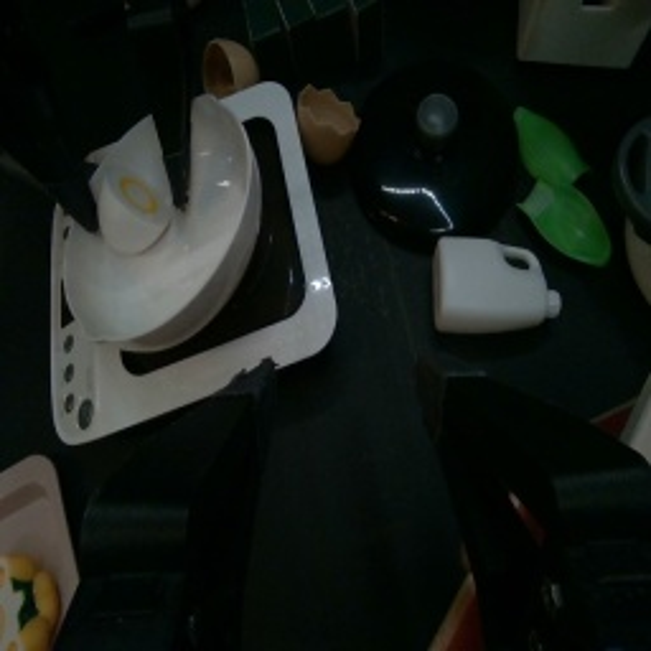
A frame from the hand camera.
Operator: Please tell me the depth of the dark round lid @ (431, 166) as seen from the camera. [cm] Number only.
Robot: 27.8
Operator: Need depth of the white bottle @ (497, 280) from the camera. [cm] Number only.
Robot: 24.2
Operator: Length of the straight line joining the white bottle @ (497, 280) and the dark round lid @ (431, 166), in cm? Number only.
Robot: 7.9
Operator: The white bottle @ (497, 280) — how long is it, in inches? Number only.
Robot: 2.6
